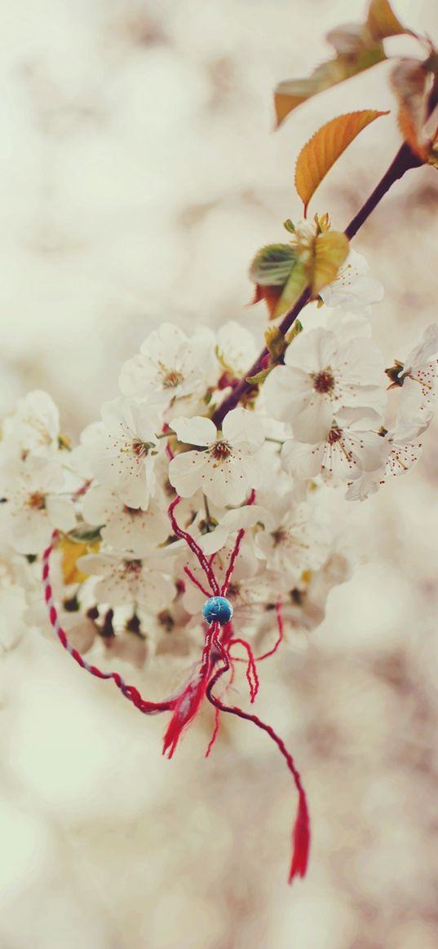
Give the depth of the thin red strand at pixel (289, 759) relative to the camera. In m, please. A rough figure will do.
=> The thin red strand at pixel (289, 759) lies at roughly 0.29 m from the camera.
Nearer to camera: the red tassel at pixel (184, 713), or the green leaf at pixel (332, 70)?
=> Looking at the red tassel at pixel (184, 713) and the green leaf at pixel (332, 70), the camera sits closer to the green leaf.
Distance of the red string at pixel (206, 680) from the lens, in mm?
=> The red string at pixel (206, 680) is at a depth of 286 mm.
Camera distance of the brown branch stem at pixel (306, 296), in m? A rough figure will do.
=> The estimated depth of the brown branch stem at pixel (306, 296) from the camera is 0.27 m.
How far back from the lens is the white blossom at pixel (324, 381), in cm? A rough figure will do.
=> The distance between the lens and the white blossom at pixel (324, 381) is 28 cm.
